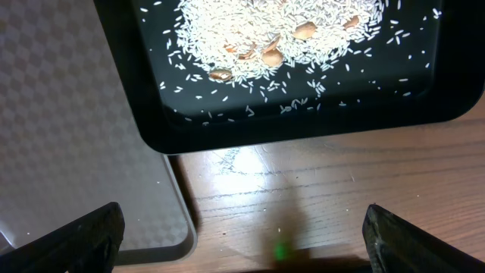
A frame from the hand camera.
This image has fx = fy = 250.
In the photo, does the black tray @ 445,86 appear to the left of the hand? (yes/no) No
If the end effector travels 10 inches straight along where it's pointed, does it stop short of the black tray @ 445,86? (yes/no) No
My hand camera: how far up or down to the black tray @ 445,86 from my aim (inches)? Up by 0.9 inches
